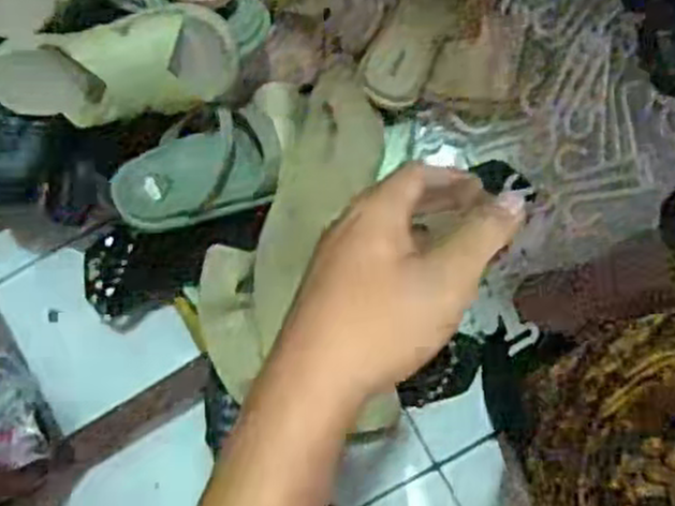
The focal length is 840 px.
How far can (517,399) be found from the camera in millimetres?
886

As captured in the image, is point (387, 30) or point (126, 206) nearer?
point (126, 206)

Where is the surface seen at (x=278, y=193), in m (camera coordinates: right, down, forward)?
(-0.054, -0.055, 0.755)

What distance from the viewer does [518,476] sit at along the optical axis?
0.891m

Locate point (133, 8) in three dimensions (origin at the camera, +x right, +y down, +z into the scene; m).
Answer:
(-0.167, -0.201, 0.669)

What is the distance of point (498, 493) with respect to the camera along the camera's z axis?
2.930 feet

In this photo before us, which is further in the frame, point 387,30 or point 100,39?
point 387,30

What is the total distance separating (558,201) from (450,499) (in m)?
0.335

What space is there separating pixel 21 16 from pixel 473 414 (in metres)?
0.588

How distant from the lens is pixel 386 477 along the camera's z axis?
0.901m

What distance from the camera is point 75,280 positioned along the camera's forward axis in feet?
3.036

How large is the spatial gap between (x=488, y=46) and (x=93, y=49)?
0.408 m

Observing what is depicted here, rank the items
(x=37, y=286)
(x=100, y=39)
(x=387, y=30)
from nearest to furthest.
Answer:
(x=100, y=39), (x=387, y=30), (x=37, y=286)

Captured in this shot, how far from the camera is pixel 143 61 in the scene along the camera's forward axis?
0.684m

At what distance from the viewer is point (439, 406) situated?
895mm

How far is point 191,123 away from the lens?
28.33 inches

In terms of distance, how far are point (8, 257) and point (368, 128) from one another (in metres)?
0.424

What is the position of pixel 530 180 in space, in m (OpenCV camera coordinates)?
(0.204, -0.078, 0.891)

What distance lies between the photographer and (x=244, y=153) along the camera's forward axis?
0.744 meters

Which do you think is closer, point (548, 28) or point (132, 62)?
point (132, 62)

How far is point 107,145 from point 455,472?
1.605ft

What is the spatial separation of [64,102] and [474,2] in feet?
1.373

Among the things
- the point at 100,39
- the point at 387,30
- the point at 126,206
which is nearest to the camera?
the point at 100,39
